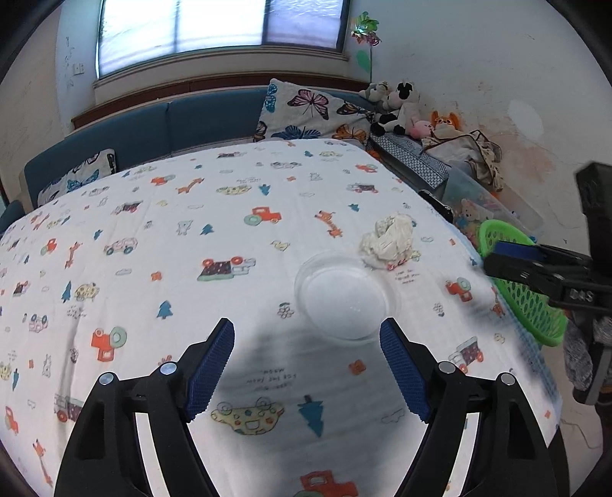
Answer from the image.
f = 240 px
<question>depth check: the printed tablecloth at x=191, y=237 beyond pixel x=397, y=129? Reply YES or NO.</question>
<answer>NO</answer>
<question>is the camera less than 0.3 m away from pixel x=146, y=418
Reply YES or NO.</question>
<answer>YES</answer>
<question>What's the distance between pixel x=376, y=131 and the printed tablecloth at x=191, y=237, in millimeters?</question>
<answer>Estimated: 1249 mm.</answer>
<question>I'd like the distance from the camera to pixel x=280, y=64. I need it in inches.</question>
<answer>The depth is 52.5 in.</answer>
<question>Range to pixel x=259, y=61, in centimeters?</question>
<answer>Estimated at 126.6 cm.</answer>
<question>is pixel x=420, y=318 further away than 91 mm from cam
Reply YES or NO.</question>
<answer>YES</answer>
